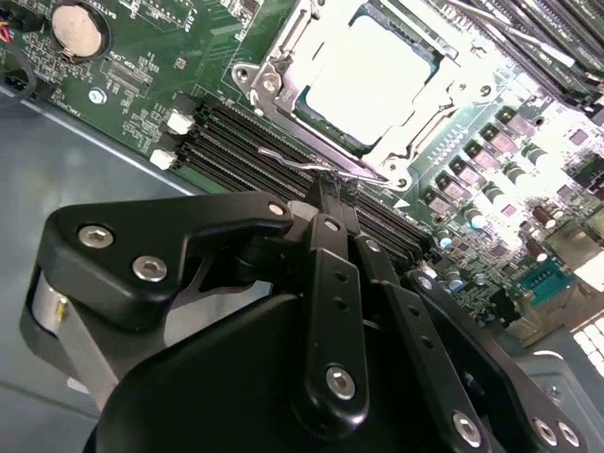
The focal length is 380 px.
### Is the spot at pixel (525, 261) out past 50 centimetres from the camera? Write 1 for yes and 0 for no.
0

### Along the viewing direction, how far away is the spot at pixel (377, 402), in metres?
0.070 metres

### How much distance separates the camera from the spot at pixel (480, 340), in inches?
3.9 inches

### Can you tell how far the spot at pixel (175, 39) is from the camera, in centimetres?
16.0 centimetres

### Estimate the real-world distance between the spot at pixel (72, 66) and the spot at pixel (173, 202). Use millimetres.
123 millimetres

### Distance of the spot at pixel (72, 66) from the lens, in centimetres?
16.8 centimetres

